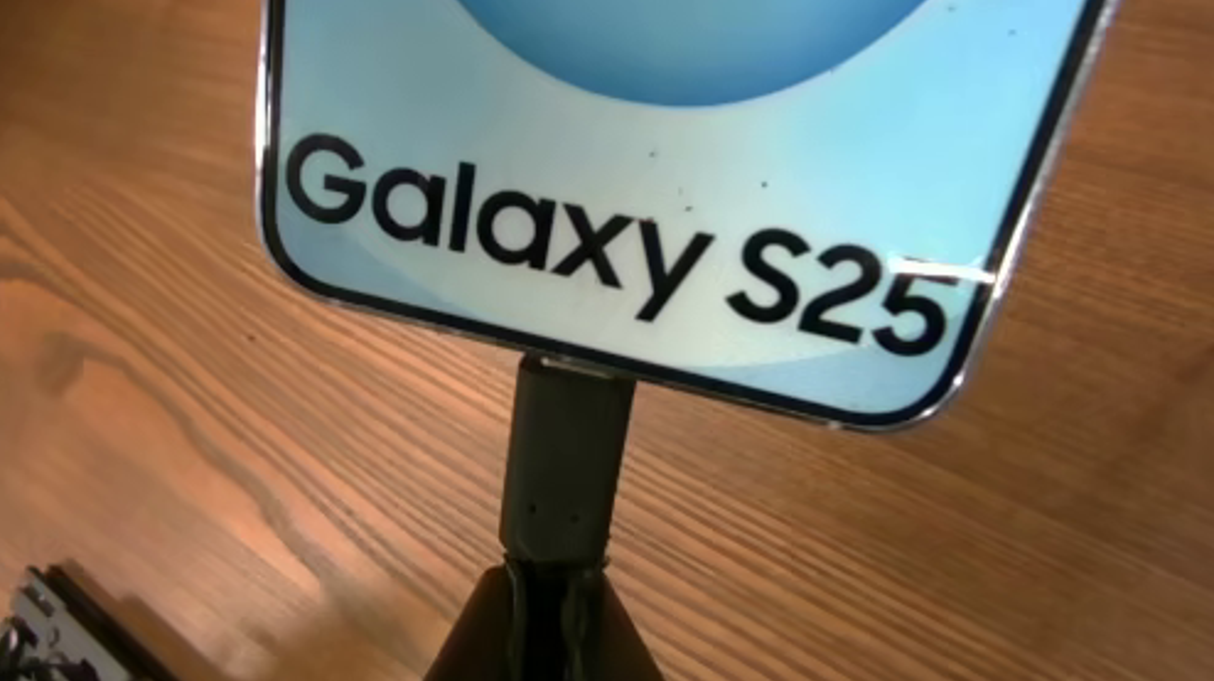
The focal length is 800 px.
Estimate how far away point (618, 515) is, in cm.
35.3
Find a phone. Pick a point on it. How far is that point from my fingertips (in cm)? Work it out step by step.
Where the fingertips would meet: pixel (545, 603), depth ~ 9.5 cm
Phone: pixel (667, 99), depth ~ 6.5 cm
Forward = object depth - fingertip depth = 6.5 - 9.5 = -3.0 cm
Right of the fingertips ~ 1.0 cm
Down from the fingertips ~ -5.2 cm
Distance = sqrt(forward**2 + right**2 + down**2) = sqrt((-3.0)**2 + 1.0**2 + (-5.2)**2) = 6.1 cm
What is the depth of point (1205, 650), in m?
0.261
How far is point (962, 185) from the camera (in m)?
0.061
